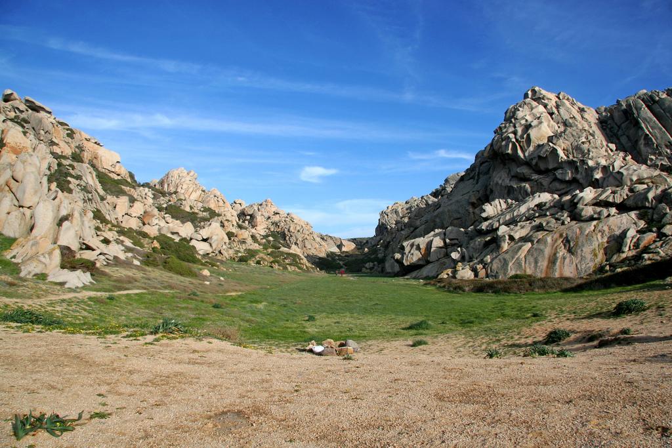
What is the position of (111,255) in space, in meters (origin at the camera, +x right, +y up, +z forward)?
(-28.17, -3.96, 49.38)

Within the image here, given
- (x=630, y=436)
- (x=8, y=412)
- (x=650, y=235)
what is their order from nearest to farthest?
(x=630, y=436) < (x=8, y=412) < (x=650, y=235)

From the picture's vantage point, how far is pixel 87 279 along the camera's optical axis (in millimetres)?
36812

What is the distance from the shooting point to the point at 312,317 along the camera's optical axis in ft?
124

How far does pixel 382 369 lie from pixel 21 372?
13.9 meters

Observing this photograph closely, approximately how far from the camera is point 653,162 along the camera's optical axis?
257 ft

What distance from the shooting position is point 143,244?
69.3 metres

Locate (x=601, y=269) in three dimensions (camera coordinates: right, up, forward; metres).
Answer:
(35.72, -6.18, 52.84)

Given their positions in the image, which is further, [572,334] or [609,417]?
[572,334]

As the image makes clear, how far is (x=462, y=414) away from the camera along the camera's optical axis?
11.0 meters

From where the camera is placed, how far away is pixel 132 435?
403 inches

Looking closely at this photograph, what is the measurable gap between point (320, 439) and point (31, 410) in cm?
798

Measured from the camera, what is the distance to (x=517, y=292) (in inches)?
2055

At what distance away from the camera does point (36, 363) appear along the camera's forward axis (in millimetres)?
15047

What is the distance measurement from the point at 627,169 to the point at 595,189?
7.48 m

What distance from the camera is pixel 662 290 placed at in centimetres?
3206

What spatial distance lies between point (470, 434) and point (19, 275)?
3740 centimetres

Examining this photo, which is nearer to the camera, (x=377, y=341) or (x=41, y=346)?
(x=41, y=346)

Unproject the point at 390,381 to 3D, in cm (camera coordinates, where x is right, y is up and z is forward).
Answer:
(213, -619, 1544)

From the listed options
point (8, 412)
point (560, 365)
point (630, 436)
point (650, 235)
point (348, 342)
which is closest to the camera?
point (630, 436)

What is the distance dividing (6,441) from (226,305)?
32512mm

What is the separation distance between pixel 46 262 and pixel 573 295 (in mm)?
52988
